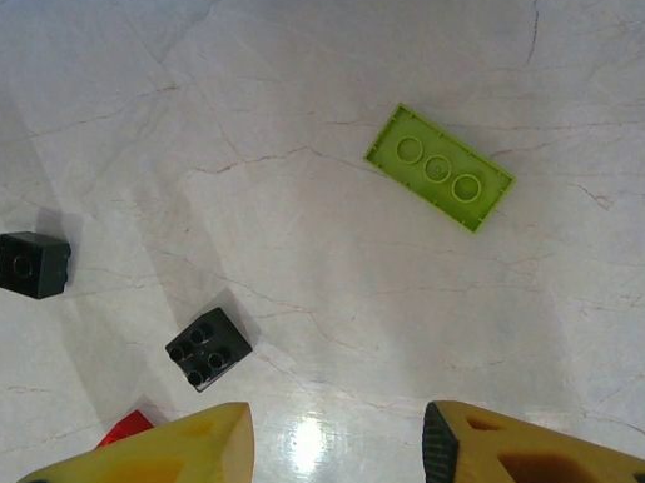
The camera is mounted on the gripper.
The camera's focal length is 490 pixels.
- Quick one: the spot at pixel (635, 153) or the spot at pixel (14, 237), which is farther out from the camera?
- the spot at pixel (14, 237)
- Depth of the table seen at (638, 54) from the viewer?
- 0.21 metres
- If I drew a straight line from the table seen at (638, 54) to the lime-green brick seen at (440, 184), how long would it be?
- 0.10 metres
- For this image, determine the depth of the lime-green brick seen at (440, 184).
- 0.23 metres
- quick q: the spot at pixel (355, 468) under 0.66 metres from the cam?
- yes
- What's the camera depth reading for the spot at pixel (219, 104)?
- 0.26 metres
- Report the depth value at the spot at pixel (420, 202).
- 0.24 metres
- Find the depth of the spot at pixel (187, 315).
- 0.28 metres
